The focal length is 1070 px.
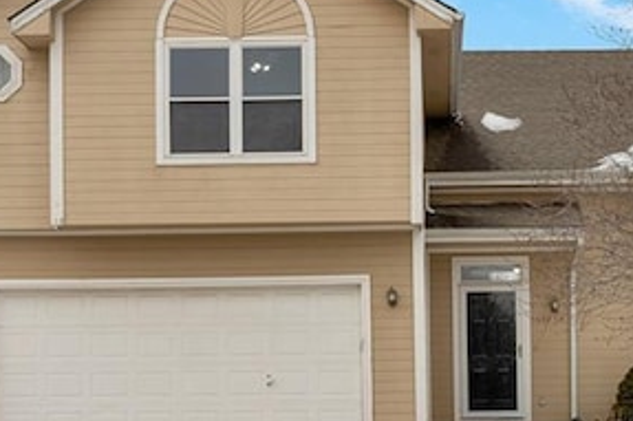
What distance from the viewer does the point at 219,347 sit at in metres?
13.7

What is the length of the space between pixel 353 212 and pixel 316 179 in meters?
0.60

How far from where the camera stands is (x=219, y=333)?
13768 millimetres

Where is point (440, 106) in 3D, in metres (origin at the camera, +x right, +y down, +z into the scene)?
(2.01, -1.68, 17.53)

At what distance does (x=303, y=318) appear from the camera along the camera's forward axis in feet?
44.9

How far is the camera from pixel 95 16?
13.7 metres

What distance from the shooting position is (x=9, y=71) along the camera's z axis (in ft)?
47.7

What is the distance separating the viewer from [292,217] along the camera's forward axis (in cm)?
1311

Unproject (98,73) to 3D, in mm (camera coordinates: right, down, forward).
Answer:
(-2625, -1641, 13586)

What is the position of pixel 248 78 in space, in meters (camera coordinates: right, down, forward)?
(-0.82, -1.61, 13.48)

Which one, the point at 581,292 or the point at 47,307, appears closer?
the point at 581,292

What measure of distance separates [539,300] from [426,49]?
4.05m

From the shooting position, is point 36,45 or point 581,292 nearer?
point 581,292

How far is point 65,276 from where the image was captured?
556 inches

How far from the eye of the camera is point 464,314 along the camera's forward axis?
51.1 feet

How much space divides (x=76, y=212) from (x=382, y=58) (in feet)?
13.6

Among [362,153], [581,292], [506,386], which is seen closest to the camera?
[581,292]

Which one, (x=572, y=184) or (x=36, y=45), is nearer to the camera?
(x=572, y=184)

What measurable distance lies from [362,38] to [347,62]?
0.35 metres

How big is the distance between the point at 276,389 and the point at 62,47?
4921 millimetres

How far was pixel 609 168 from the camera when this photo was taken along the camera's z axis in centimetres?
1072

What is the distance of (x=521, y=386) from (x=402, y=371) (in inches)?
116

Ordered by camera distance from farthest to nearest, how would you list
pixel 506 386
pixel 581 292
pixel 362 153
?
pixel 506 386, pixel 362 153, pixel 581 292
